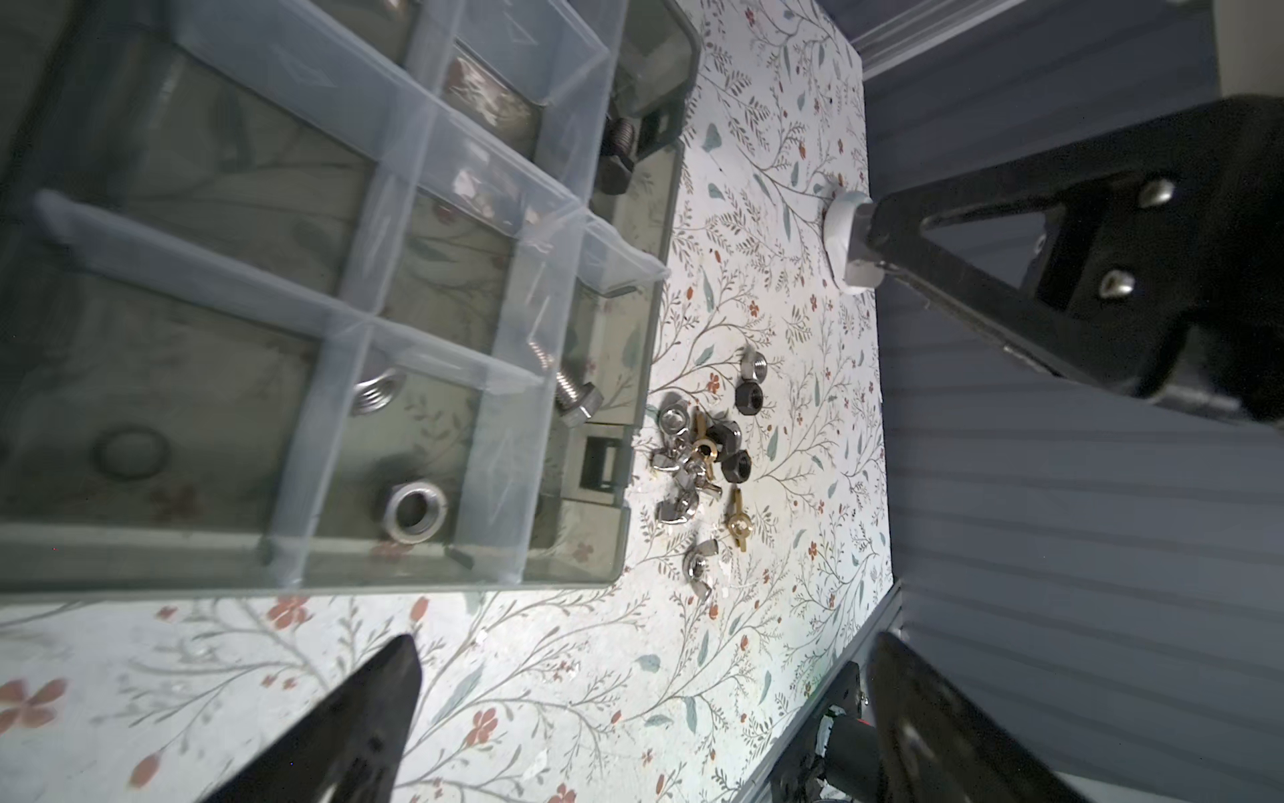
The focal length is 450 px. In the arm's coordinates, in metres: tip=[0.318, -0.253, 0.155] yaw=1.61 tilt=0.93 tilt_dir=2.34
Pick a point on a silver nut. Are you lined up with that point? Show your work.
Silver nut: at (414, 511)
Spot straight below the gripper: (448, 576)
Offset right in the picture ~ 0.003 m
Offset up in the picture ~ 0.018 m
Picture right, in the arm's axes = (cos(yaw), sin(yaw)) = (cos(1.61), sin(1.61)) = (-0.039, 0.999)
Picture up, in the arm's axes = (-sin(yaw), cos(yaw)) = (-0.999, -0.039)
Move = offset right * picture right + offset up * picture up = 0.003 * (-0.039, 0.999) + 0.018 * (-0.999, -0.039) = (-0.018, 0.002) m
New position = tip + move = (0.318, -0.253) + (-0.018, 0.002) = (0.300, -0.251) m
Length of the move = sqrt((-0.018)**2 + 0.002**2) = 0.018 m
Lined up (within 0.02 m)? 0.018 < 0.02, so yes
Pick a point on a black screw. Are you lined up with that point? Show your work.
Black screw: at (617, 164)
Spot straight below the gripper: (448, 576)
Offset right in the picture ~ 0.093 m
Offset up in the picture ~ 0.191 m
Picture right, in the arm's axes = (cos(yaw), sin(yaw)) = (cos(1.61), sin(1.61)) = (-0.039, 0.999)
Picture up, in the arm's axes = (-sin(yaw), cos(yaw)) = (-0.999, -0.039)
Move = offset right * picture right + offset up * picture up = 0.093 * (-0.039, 0.999) + 0.191 * (-0.999, -0.039) = (-0.194, 0.085) m
New position = tip + move = (0.318, -0.253) + (-0.194, 0.085) = (0.124, -0.168) m
Length of the move = sqrt((-0.194)**2 + 0.085**2) = 0.212 m
Lined up (within 0.02 m)? 0.212 >= 0.02, so no
